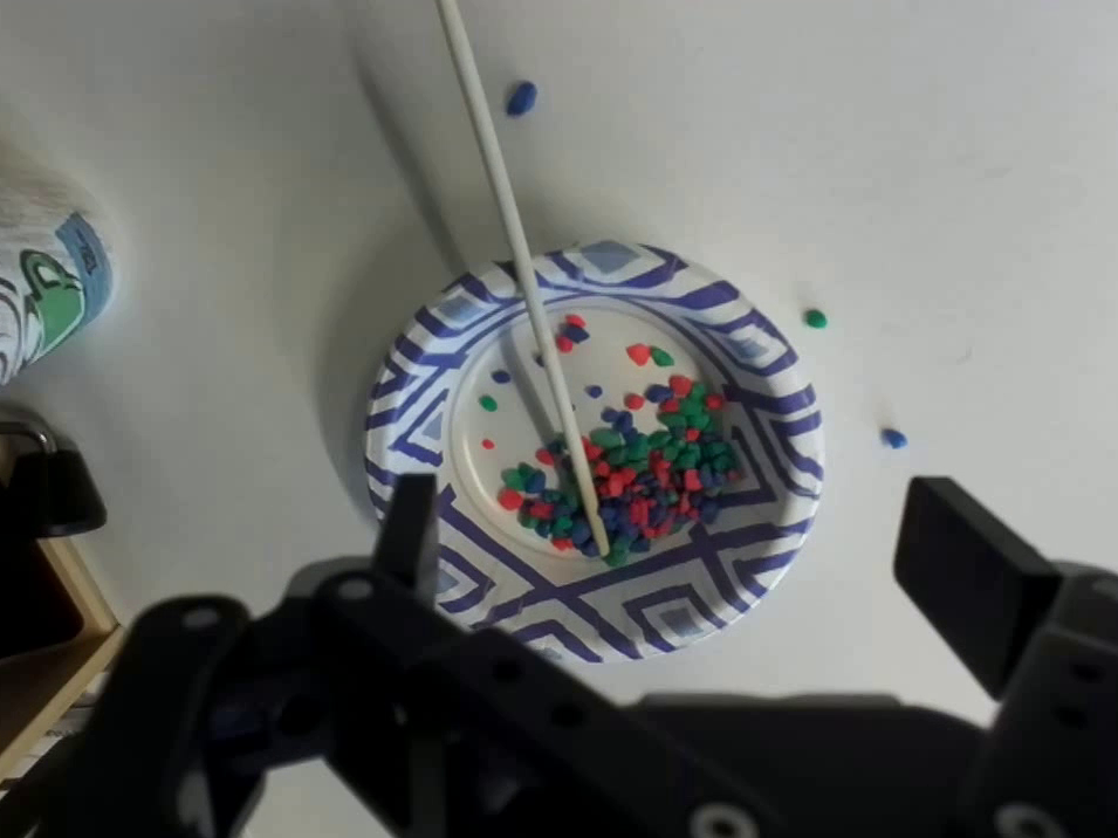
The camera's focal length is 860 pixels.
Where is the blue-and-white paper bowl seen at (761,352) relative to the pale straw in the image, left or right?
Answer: right
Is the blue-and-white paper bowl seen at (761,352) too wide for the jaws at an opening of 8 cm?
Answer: yes
